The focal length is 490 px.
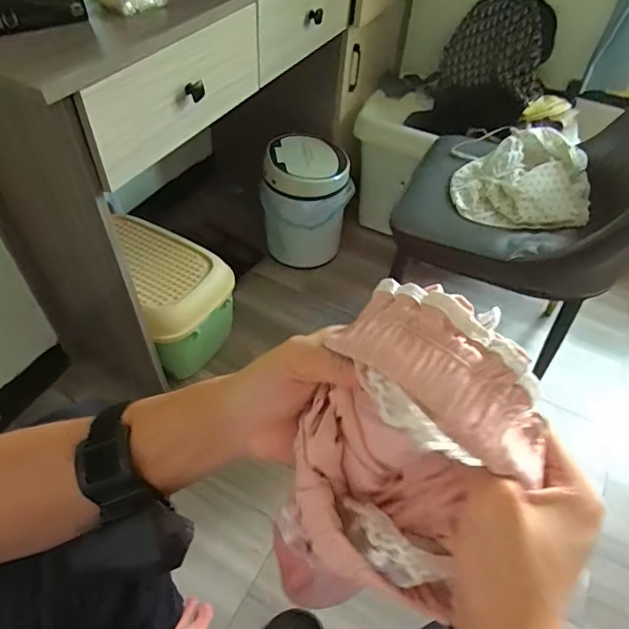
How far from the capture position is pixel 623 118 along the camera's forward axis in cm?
105.2

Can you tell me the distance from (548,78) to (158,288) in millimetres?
1180

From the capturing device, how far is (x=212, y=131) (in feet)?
5.099

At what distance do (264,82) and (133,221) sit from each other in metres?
0.515

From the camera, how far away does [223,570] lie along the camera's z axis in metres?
0.934

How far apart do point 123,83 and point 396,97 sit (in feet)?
3.266

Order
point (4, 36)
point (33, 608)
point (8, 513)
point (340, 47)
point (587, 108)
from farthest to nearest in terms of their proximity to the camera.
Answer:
1. point (587, 108)
2. point (340, 47)
3. point (4, 36)
4. point (33, 608)
5. point (8, 513)

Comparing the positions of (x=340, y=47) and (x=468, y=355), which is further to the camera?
(x=340, y=47)

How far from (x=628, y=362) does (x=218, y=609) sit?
3.921 feet

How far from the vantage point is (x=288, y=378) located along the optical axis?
0.863ft

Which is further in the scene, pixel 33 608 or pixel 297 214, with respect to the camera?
pixel 297 214

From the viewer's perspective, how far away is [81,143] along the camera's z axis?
705 millimetres

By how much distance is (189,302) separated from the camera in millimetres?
1101

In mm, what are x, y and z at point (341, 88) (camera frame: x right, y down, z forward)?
(75, -617, 1335)

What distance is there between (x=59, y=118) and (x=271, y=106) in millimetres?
936

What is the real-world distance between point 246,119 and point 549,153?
918 millimetres

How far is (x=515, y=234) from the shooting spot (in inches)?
39.00

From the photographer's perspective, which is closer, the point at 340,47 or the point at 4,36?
the point at 4,36

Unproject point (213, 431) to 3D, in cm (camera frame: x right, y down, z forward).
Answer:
(-5.9, 6.8, 28.5)

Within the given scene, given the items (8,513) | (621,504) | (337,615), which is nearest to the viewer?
(8,513)

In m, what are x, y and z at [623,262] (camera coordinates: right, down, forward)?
(0.552, -0.093, 0.874)

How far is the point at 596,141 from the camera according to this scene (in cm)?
110.7

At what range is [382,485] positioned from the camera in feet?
0.886
